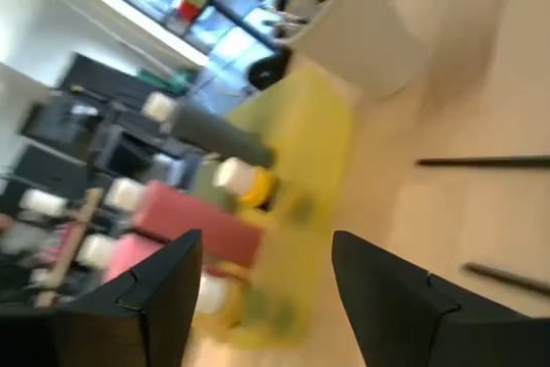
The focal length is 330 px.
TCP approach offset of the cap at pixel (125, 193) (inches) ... 7
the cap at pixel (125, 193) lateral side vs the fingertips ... left
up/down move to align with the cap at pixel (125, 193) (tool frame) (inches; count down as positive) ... 2
